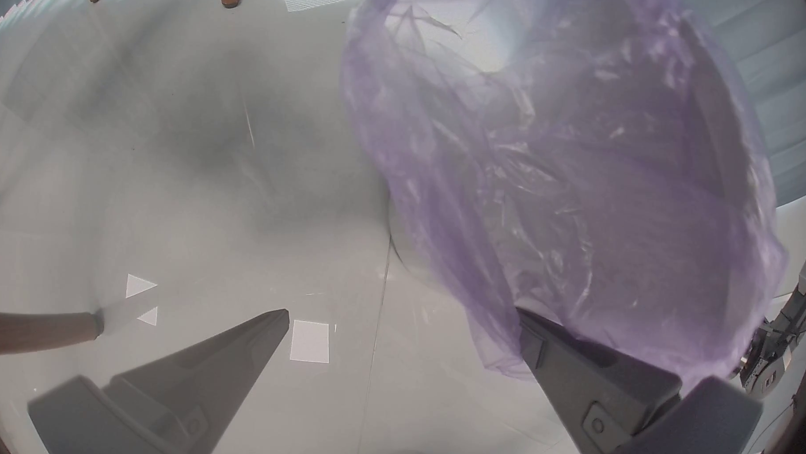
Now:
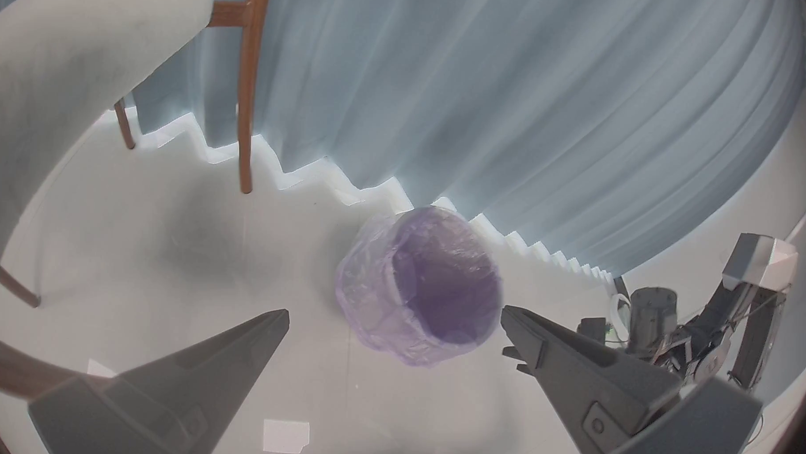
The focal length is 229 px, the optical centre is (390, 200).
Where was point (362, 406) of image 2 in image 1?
[397, 372]
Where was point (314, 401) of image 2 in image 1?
[314, 361]
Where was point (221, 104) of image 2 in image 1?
out of view
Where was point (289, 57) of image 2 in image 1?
out of view
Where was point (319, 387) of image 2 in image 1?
[325, 338]
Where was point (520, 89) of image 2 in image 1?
out of view
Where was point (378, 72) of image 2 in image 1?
out of view
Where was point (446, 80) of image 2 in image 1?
out of view
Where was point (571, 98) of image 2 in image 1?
out of view
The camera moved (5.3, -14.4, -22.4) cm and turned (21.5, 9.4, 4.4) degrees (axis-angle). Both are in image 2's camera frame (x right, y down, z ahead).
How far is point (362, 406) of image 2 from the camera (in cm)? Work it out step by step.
Match in image 1: (397, 372)
Lens distortion: too large to triangulate
Estimated depth ≈ 36.7 cm
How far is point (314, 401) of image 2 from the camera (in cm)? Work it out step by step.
Match in image 1: (314, 361)
Lens distortion: too large to triangulate
Estimated depth ≈ 34.0 cm
